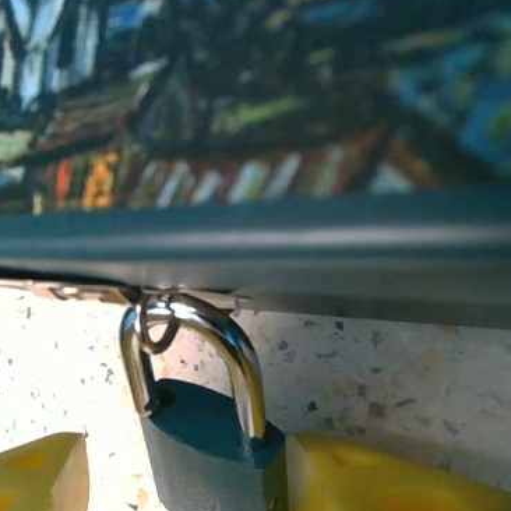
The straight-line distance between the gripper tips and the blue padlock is 1.8 centimetres.
